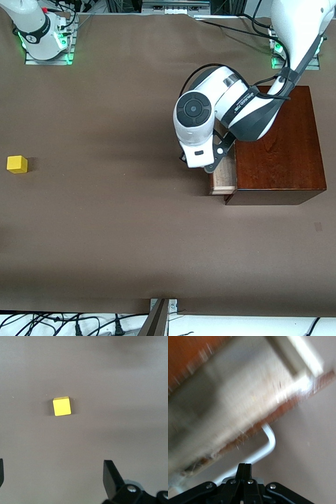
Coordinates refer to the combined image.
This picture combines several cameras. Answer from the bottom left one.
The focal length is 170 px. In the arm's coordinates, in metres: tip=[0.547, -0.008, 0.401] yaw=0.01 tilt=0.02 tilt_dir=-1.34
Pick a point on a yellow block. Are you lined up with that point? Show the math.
Yellow block: pixel (61, 406)
Going straight down, the gripper lands at: (60, 405)
Error right in the image ≈ 0.002 m
Error up in the image ≈ -0.003 m
Image right, in the arm's axes = (cos(yaw), sin(yaw)) = (cos(0.01), sin(0.01)) = (1.000, 0.010)
Image up, in the arm's axes = (-sin(yaw), cos(yaw)) = (-0.010, 1.000)
Move = error right · image right + error up · image up = 0.002 · (1.000, 0.010) + (-0.003) · (-0.010, 1.000) = (0.002, -0.003) m
New position = tip + move = (0.547, -0.008) + (0.002, -0.003) = (0.549, -0.011) m
Length of the move = √(0.002² + (-0.003)²) = 0.004 m
Lined up (within 0.02 m)? 0.004 < 0.02, so yes
